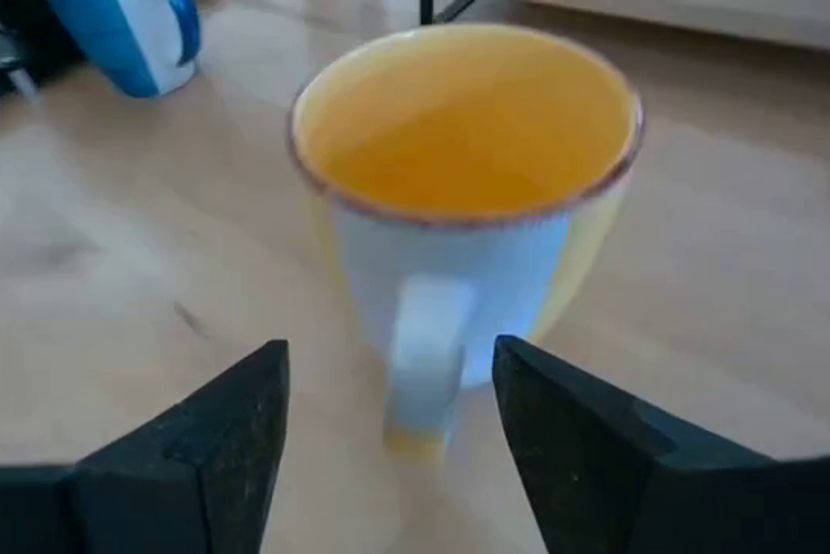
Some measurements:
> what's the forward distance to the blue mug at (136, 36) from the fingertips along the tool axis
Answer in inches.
About 9.2 in
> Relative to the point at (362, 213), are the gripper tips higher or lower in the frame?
Lower
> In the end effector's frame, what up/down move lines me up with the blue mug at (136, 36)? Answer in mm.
Up 87 mm
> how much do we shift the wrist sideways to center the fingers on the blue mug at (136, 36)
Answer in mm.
Left 137 mm
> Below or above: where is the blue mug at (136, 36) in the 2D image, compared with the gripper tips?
Above
